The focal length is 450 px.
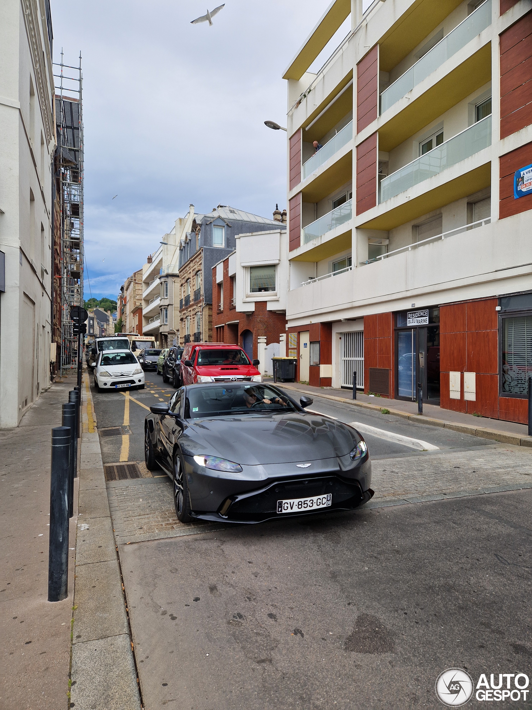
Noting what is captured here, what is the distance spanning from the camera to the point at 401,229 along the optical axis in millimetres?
16750

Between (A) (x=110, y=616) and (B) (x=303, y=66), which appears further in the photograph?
(B) (x=303, y=66)

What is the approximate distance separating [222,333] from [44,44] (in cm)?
2133

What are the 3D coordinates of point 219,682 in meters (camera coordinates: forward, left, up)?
(2.16, 0.22, -1.56)

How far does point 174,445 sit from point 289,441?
130 cm

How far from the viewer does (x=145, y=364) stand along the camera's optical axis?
29938mm

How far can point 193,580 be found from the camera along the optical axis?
315 centimetres

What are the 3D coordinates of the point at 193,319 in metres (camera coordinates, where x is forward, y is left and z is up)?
(40.25, 6.41, 3.14)

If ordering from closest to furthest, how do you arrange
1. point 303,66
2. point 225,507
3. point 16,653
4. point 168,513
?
point 16,653 < point 225,507 < point 168,513 < point 303,66

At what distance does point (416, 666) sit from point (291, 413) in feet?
10.1

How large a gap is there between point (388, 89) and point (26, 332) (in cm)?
1398

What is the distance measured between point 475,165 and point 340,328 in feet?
29.5

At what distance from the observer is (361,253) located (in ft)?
56.5

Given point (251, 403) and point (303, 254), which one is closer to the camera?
point (251, 403)

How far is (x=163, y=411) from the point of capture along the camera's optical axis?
4965 millimetres

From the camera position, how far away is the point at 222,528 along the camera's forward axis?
13.4ft

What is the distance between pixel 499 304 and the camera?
10750mm

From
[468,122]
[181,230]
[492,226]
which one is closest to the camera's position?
[492,226]

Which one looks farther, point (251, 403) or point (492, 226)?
point (492, 226)

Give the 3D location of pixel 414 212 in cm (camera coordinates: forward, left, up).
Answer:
(1522, -500, 479)

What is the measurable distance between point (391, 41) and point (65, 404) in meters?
16.6

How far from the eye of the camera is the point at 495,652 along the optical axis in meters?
2.34

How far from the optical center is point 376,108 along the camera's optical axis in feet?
52.7
